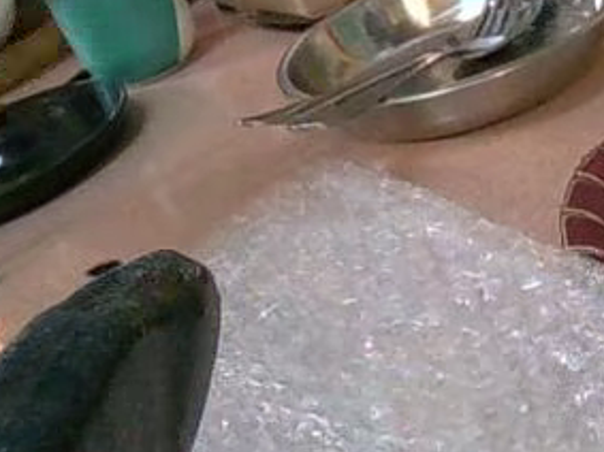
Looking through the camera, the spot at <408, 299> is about 24 cm away.
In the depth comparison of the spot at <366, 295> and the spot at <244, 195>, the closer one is the spot at <366, 295>.
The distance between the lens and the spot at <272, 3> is 53 cm.
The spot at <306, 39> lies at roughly 42 cm from the camera.
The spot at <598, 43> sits 34 cm from the camera.
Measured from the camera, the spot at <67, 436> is 7 cm away.
